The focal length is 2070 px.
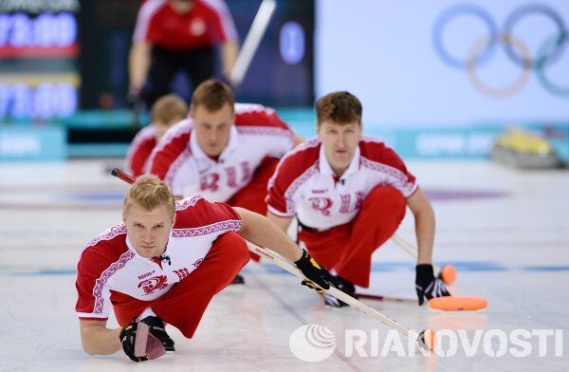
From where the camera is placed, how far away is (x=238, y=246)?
7191 mm

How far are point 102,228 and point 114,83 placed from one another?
990cm

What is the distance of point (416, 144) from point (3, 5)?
5.17 metres

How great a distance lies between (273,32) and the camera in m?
22.9

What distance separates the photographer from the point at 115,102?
75.6 feet

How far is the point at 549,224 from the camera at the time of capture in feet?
43.6

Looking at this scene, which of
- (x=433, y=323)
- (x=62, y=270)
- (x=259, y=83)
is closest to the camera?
(x=433, y=323)

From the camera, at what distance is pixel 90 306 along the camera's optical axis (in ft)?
21.7

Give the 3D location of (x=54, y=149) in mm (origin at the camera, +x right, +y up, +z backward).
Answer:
(-2660, 422, -23891)

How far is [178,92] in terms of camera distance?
2266cm

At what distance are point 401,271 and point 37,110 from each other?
1350 centimetres

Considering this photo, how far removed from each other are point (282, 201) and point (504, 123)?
1577 cm

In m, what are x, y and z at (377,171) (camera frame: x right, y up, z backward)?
(0.40, 0.06, -8.76)

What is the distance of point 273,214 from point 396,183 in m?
0.54

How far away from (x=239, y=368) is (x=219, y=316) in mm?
1626

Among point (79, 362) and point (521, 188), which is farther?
point (521, 188)

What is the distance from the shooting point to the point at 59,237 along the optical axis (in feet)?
40.6

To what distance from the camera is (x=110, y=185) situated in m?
19.0

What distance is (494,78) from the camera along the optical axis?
24.3 m

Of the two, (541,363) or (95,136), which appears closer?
(541,363)

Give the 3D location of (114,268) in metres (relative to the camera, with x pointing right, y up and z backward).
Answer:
(-0.55, -0.27, -6.70)

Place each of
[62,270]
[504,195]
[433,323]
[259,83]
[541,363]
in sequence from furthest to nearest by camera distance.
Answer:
[259,83] → [504,195] → [62,270] → [433,323] → [541,363]

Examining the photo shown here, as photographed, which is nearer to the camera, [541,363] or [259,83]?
[541,363]
